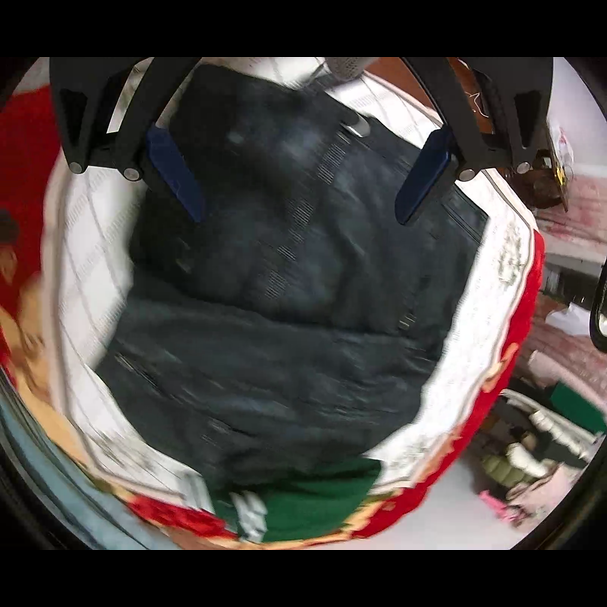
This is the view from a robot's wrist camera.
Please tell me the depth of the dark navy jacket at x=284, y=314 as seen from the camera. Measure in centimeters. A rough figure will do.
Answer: 23 centimetres
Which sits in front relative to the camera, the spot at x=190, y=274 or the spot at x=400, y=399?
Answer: The spot at x=190, y=274
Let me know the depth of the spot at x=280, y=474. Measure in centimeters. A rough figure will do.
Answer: 29 centimetres
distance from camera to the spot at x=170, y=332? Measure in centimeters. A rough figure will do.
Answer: 20 centimetres
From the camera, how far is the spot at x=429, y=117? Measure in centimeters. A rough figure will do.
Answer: 22 centimetres
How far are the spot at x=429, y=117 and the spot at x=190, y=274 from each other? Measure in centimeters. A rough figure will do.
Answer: 37 centimetres
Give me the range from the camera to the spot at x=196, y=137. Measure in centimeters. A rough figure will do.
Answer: 16 centimetres
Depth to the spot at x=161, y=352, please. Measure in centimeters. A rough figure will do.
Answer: 20 centimetres
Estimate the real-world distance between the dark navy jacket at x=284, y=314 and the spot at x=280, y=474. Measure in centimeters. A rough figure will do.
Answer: 28 centimetres
